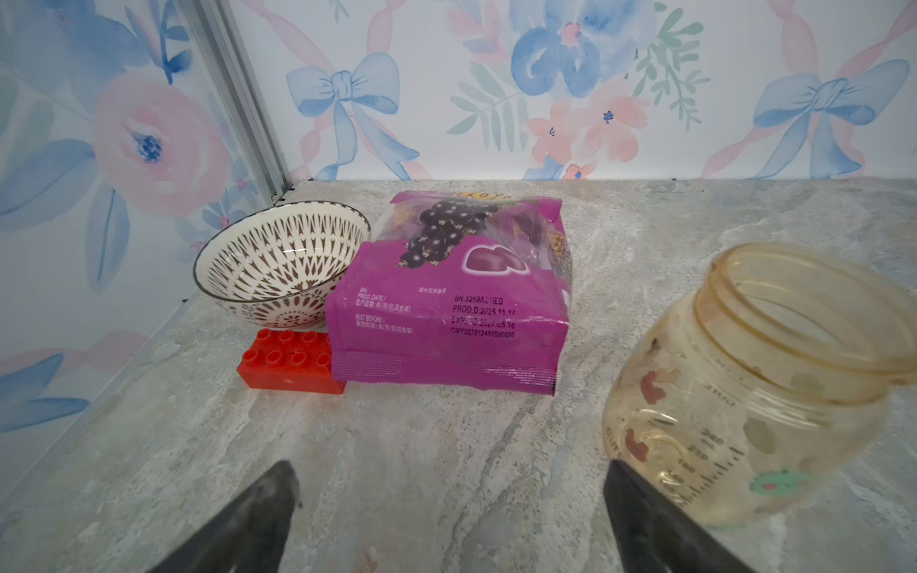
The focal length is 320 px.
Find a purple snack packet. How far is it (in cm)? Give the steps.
Location: (447, 307)
Opposite edges: (340, 282), (570, 297)
Size in the image = sqrt((570 - 340)^2 + (297 - 282)^2) = 230 px
Physical size ≈ 12.9 cm
Distance = focal length * physical size / size in the image = 320 * 12.9 / 230 = 17.9 cm
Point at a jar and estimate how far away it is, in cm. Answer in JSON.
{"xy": [750, 397], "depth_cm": 10.5}
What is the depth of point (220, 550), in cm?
6.4
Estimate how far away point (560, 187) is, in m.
0.394
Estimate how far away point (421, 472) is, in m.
0.171
